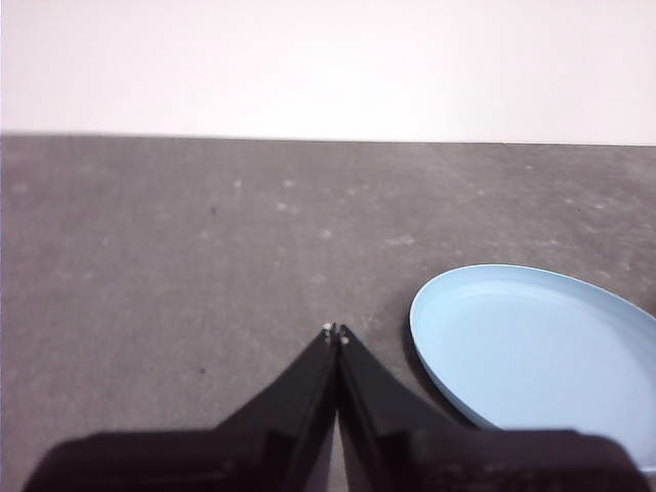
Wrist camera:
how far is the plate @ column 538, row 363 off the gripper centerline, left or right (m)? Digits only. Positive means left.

-0.145

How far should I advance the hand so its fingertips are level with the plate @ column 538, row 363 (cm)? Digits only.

17.0

